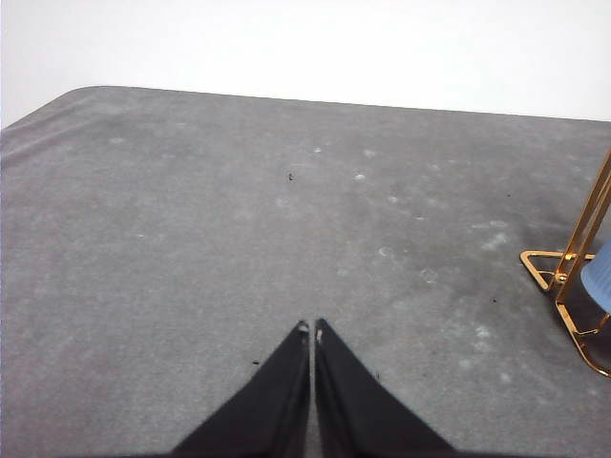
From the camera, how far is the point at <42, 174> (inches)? 17.0in.
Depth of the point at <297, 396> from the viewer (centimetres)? 9.4cm.
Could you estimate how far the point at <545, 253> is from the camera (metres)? 0.373m.
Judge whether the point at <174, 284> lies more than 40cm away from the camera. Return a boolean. False
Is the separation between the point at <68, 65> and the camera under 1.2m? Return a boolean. True
